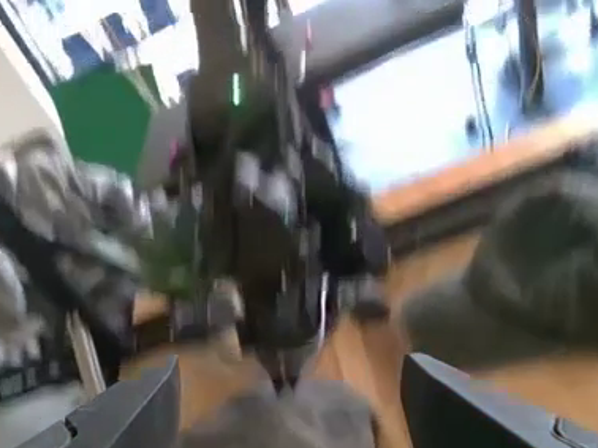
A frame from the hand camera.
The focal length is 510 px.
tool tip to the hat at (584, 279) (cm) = 43.7
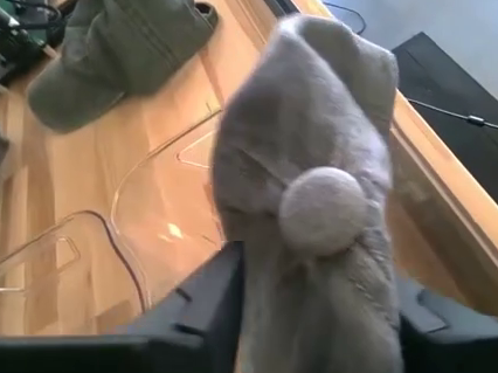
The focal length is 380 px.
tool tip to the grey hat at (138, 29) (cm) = 38.1
